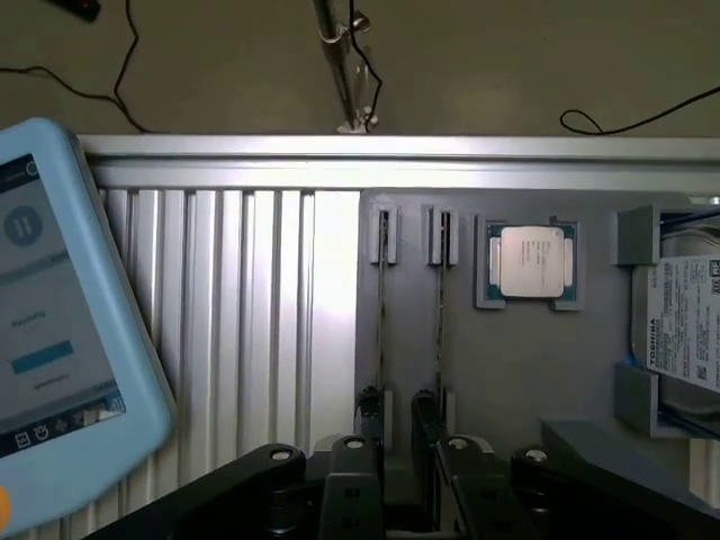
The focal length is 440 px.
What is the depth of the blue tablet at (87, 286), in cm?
26.5
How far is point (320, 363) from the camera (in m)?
0.286
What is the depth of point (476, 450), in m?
0.104
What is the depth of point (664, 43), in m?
1.110
